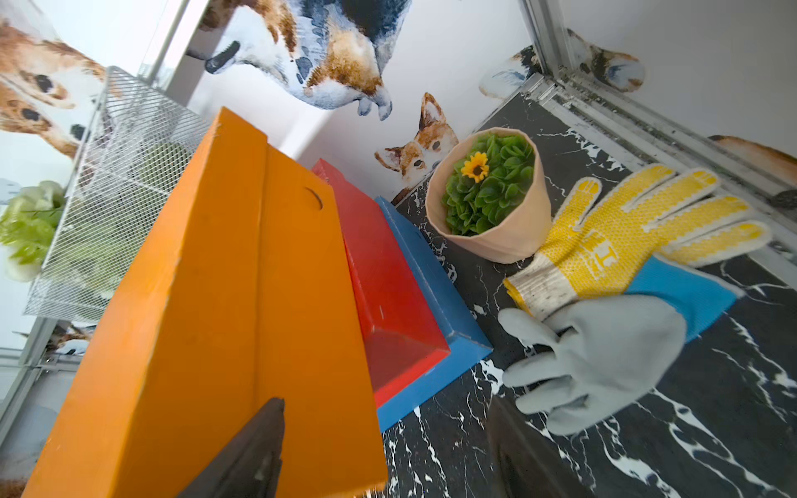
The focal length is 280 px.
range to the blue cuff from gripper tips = 31.4 cm
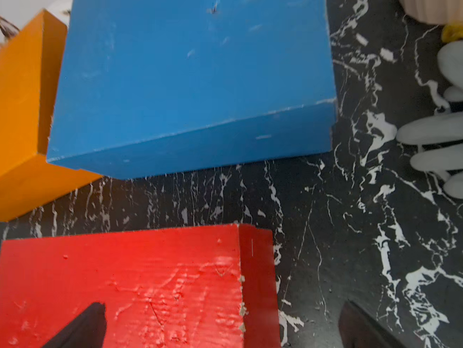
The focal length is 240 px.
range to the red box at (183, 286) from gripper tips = 10.2 cm
